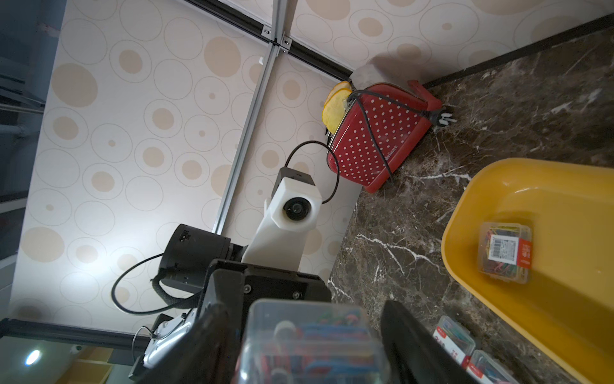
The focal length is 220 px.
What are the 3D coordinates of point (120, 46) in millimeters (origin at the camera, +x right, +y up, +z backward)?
(-514, 371, -592)

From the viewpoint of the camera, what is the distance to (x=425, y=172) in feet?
1.592

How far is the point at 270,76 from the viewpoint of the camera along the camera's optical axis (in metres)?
0.684

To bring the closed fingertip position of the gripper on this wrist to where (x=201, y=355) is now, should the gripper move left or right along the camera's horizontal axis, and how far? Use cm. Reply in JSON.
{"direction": "left", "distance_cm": 3.6}

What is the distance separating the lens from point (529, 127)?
31.8 cm

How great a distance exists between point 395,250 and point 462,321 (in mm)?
184

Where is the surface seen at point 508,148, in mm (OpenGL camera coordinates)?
(319, 63, -337)

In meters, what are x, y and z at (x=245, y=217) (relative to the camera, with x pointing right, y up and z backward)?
(-0.211, -0.086, -0.749)

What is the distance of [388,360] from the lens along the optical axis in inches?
2.90

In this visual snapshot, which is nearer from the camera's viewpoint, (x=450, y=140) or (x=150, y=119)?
(x=450, y=140)

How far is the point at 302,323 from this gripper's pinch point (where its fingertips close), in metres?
0.020

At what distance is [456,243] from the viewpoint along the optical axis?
0.324 m

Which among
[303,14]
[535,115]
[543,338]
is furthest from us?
[303,14]

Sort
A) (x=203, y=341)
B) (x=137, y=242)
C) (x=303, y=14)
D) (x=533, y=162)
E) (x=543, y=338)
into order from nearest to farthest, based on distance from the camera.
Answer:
(x=203, y=341) < (x=543, y=338) < (x=533, y=162) < (x=303, y=14) < (x=137, y=242)

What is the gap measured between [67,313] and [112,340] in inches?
6.13

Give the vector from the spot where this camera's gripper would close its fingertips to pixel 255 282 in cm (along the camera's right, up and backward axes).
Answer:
(-3.9, -1.4, -6.7)

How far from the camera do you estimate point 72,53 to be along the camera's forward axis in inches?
22.59

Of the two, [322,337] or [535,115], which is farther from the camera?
[535,115]

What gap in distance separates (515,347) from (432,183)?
10.77 inches

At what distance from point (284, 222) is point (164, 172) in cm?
66.3

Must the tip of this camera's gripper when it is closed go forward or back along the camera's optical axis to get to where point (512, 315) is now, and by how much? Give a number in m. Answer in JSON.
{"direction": "forward", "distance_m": 0.137}

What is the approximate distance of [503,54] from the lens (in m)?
0.412

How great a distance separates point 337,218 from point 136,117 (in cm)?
70.7

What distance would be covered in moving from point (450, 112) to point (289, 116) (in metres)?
0.455

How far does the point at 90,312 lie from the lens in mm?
695

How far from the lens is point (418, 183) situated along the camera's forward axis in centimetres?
49.4
